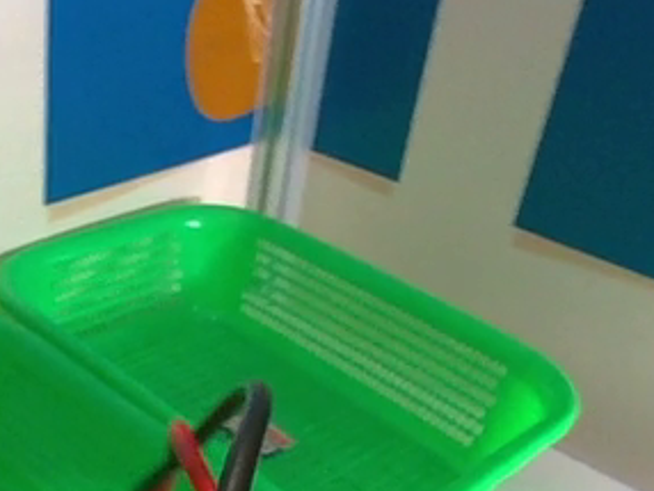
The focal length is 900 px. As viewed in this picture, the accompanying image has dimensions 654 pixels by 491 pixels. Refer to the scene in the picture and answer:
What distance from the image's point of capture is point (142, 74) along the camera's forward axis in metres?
0.707

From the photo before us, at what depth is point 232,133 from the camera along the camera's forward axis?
83.2 centimetres

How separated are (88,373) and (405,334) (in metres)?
0.262

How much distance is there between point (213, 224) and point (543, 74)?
0.941 feet

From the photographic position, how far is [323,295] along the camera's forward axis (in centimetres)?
74.2

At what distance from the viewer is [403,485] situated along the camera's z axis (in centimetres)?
63.3

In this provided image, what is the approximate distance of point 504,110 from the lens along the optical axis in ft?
2.496

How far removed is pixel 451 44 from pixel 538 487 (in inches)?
14.11

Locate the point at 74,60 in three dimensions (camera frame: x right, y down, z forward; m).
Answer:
(-0.182, -0.134, 0.644)

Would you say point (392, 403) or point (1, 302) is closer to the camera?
point (1, 302)

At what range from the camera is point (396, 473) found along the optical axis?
2.115 ft

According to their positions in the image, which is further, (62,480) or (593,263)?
(593,263)

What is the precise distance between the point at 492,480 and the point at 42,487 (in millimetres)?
275

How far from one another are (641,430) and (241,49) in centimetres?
46.1

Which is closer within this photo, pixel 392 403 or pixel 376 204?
pixel 392 403

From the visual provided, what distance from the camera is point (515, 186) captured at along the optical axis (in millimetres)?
770

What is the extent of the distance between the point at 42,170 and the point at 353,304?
0.263m

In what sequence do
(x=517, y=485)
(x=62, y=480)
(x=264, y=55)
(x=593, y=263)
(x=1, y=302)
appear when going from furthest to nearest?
1. (x=264, y=55)
2. (x=593, y=263)
3. (x=517, y=485)
4. (x=1, y=302)
5. (x=62, y=480)

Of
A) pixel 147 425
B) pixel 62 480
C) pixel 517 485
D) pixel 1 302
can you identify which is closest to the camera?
pixel 147 425

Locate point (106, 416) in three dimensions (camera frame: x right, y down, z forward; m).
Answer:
(-0.129, 0.100, 0.509)

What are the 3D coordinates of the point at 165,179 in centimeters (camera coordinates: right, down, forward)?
(-14.0, -5.7, 77.8)

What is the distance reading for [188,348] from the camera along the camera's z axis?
740 millimetres

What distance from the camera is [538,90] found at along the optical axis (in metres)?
0.742
